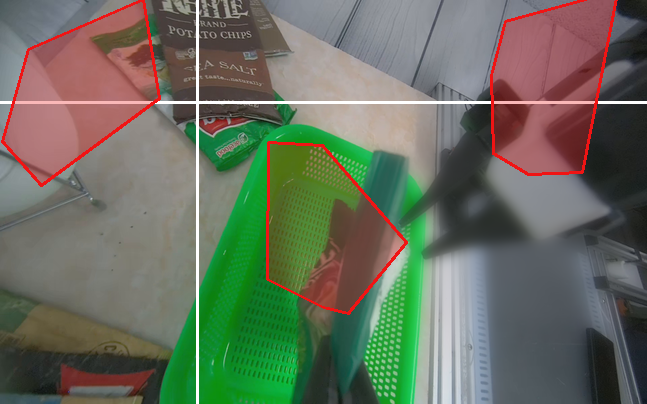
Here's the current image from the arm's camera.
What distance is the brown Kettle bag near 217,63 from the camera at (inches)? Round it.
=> 15 inches
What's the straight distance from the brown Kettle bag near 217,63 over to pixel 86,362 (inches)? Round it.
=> 16 inches
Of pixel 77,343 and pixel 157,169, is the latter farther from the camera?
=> Yes
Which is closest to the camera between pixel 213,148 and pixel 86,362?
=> Pixel 86,362
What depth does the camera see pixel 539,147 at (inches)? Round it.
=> 3 inches
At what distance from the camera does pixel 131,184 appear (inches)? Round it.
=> 13 inches
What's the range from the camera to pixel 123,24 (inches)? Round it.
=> 15 inches
